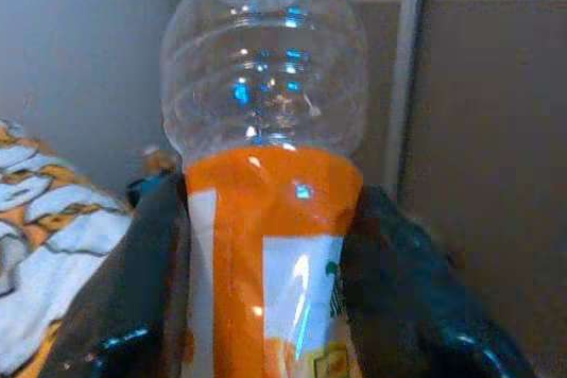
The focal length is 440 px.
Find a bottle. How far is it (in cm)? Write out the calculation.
Location: (263, 57)
Edges: (184, 168), (353, 165)
Apparent span = √((353 - 184)² + (168 - 165)²) = 169 px
Actual span ≈ 3.5 cm
Distance from the camera = focal length × actual span / apparent span = 440 × 3.5 / 169 = 9.1 cm
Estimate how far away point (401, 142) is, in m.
0.983
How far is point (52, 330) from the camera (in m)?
0.366
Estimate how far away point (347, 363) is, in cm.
8.0
